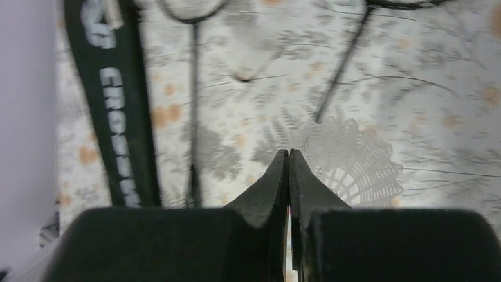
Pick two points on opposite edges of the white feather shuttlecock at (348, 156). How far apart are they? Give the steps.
Actual size ~ 12.7 cm
Endpoints: (308, 122), (395, 197)
Size in the image = sqrt((395 - 308)**2 + (197 - 122)**2) = 115 px
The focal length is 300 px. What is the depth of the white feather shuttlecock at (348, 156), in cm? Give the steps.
Depth = focal length * actual size / size in the image = 300 * 12.7 / 115 = 33.1 cm
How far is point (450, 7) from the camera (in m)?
0.279
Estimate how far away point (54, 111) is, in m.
0.779
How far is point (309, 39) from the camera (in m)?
0.354
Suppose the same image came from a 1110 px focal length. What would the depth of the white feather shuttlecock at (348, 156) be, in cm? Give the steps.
Depth = focal length * actual size / size in the image = 1110 * 12.7 / 115 = 122.6 cm
